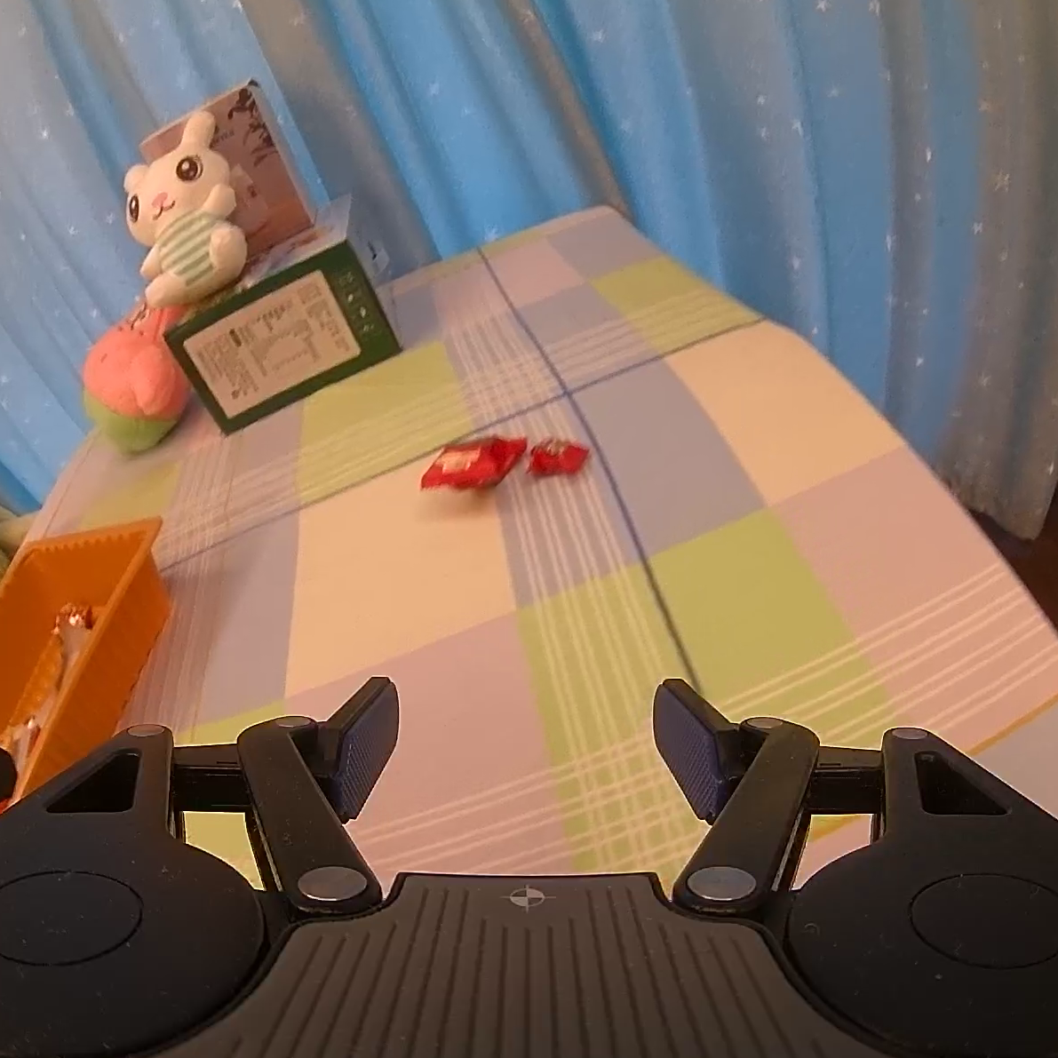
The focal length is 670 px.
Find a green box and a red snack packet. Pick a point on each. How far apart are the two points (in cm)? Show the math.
Green box: at (303, 321), depth: about 57.4 cm
Red snack packet: at (481, 461), depth: about 40.2 cm
Offset across the image: about 23.8 cm
Depth offset = 57.4 - 40.2 = 17.2 cm
Total distance = sqrt(offset across the image^2 + depth offset^2) = sqrt(23.8^2 + 17.2^2) = 29.4 cm
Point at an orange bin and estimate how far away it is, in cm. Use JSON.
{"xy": [106, 569], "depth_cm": 46.1}
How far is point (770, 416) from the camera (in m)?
0.398
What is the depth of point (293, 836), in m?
0.064
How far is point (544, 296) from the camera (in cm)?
61.2
